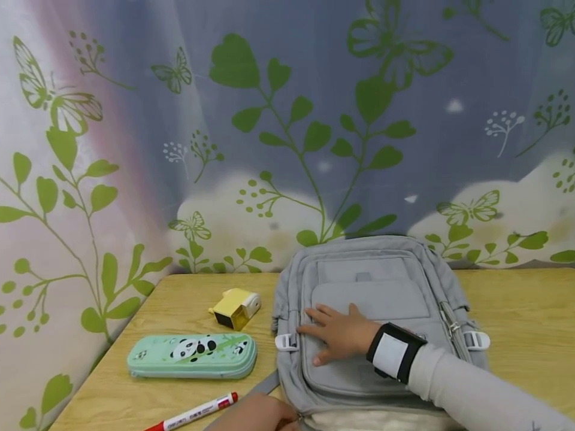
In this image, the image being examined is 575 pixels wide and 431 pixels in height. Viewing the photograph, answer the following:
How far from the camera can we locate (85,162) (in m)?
0.601

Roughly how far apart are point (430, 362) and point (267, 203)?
41.7cm

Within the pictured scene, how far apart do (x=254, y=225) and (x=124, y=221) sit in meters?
0.282

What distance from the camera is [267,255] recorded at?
724 millimetres

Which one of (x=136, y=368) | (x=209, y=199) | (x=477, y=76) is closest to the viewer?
(x=477, y=76)

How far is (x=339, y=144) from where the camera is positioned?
1.797 ft

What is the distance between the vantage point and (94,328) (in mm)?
582

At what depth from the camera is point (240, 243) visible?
0.714 metres

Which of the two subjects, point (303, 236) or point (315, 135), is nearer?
point (315, 135)

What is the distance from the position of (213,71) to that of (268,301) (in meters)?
0.502

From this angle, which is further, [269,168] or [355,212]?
[355,212]

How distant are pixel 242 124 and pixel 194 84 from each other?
0.103 meters

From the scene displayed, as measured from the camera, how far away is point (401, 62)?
46.1 centimetres

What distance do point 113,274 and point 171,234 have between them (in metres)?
0.150

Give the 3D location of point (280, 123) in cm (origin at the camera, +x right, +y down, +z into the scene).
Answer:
(-1.2, -17.6, 51.9)

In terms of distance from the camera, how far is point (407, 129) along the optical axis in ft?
1.702

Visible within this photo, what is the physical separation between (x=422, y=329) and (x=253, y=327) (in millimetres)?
320

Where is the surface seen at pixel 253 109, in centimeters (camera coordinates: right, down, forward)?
(-5.7, -19.8, 51.4)

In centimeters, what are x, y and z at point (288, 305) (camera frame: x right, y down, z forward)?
(0.2, 19.2, 57.7)

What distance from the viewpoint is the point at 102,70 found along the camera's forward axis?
52.4 centimetres

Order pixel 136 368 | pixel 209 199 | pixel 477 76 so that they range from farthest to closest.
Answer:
pixel 209 199
pixel 136 368
pixel 477 76

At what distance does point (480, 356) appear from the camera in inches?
17.22
